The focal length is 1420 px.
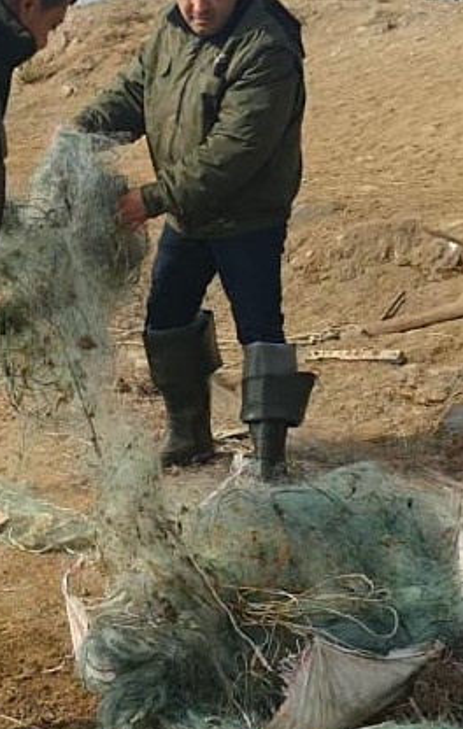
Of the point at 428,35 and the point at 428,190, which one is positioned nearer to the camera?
the point at 428,190

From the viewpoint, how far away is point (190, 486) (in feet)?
14.2

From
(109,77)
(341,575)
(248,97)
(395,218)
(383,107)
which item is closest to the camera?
(341,575)

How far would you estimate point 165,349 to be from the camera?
4988 millimetres

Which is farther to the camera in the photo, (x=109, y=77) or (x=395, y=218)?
(x=109, y=77)

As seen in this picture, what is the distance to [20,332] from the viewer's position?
393 centimetres

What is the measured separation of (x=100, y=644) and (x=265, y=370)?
1380 mm

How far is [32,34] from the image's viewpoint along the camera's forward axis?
113 inches

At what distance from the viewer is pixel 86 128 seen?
4829 millimetres

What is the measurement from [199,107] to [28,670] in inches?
73.3

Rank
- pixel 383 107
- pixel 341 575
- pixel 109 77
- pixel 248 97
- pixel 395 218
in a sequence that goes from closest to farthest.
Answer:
pixel 341 575
pixel 248 97
pixel 395 218
pixel 383 107
pixel 109 77

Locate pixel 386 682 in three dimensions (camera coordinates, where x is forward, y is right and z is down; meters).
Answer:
(3.31, 0.35, 0.73)

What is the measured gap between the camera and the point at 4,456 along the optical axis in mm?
5620

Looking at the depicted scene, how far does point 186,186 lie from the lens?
178 inches

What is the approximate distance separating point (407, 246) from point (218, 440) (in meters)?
2.40

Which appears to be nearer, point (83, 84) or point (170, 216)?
point (170, 216)

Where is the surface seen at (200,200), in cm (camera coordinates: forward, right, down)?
(455, -10, -53)

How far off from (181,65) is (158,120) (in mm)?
207

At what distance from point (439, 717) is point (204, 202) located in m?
1.87

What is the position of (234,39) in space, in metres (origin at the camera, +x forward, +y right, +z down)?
(4.50, 0.01, -1.04)

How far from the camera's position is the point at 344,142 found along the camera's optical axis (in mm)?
11259

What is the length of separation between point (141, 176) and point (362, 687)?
8.22 m

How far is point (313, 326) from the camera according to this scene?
7.15 meters
